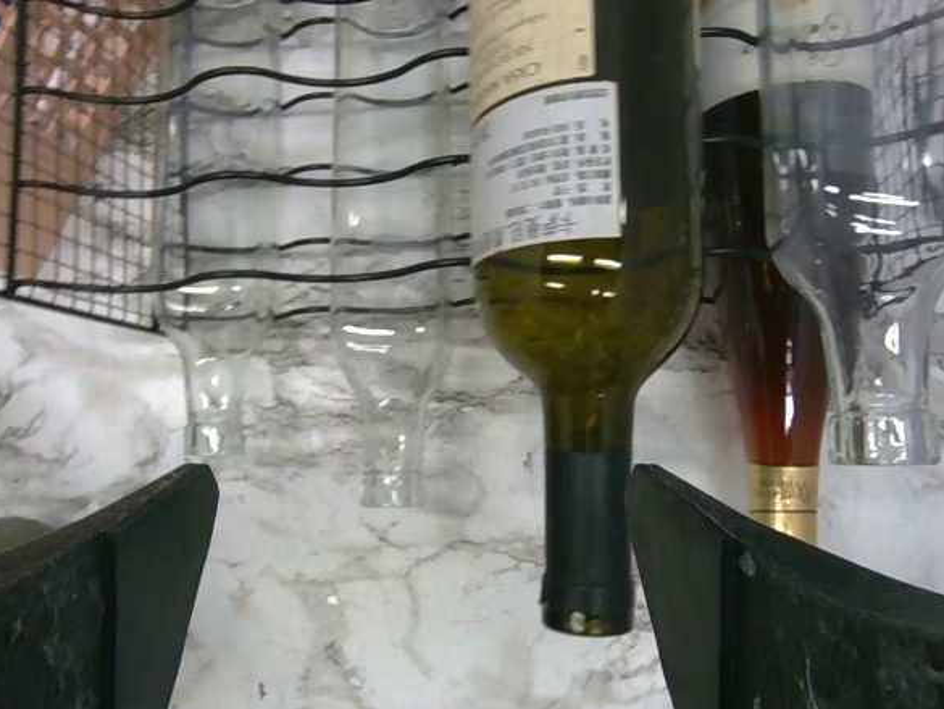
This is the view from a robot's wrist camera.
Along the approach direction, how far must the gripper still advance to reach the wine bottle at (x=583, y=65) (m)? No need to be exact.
0.12 m

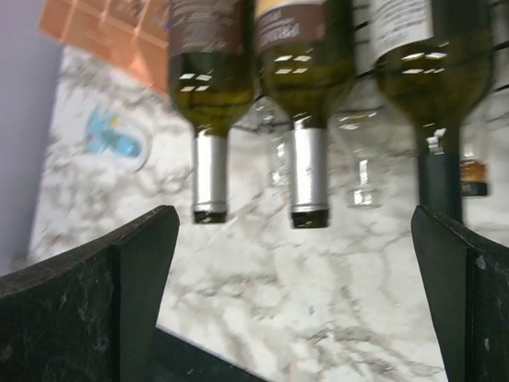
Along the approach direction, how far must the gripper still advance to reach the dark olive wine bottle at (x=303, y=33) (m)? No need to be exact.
0.15 m

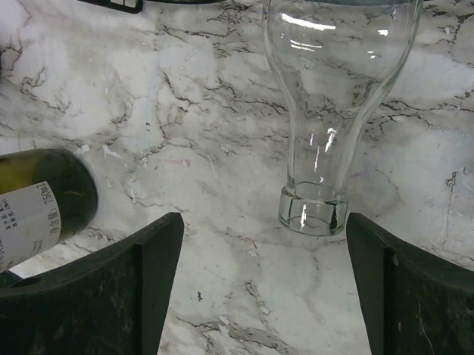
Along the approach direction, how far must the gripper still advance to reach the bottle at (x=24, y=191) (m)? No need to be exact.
0.05 m

